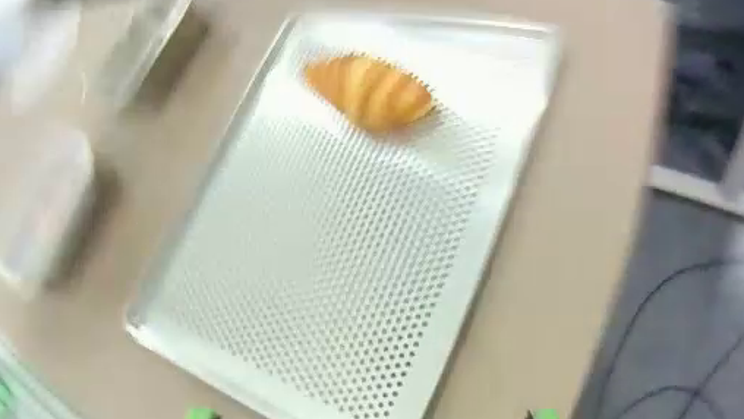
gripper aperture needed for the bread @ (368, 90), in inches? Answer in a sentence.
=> I'd say 2.5 inches.
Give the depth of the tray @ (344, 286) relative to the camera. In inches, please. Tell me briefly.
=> Around 17.1 inches.
